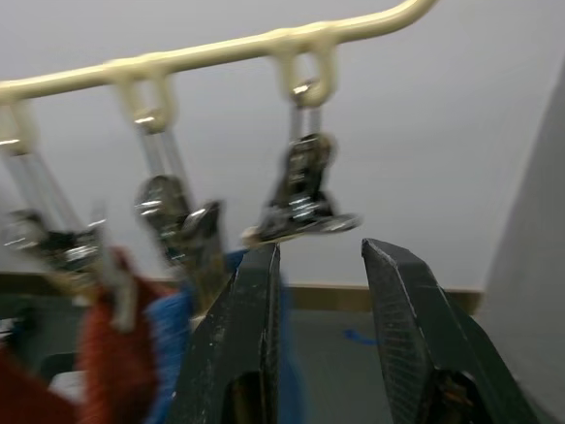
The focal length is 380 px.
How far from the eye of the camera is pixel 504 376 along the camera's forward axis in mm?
60

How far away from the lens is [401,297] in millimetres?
75

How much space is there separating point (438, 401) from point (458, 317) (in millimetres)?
15

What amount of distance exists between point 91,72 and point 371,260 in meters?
0.157

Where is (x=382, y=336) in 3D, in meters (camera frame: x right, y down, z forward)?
(0.023, 0.028, 0.086)

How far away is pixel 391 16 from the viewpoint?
0.167 meters

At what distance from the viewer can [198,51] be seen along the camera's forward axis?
0.172m

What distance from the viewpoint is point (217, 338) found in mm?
67

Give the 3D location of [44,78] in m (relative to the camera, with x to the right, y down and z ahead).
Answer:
(-0.113, -0.063, 0.180)

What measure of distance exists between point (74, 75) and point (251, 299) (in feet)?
0.531

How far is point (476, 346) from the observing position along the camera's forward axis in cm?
6.4

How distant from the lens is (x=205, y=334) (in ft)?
0.222

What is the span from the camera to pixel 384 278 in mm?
86

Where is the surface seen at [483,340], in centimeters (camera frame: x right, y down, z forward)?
(3.6, 2.3, 6.6)

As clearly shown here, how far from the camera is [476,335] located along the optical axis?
6.7cm
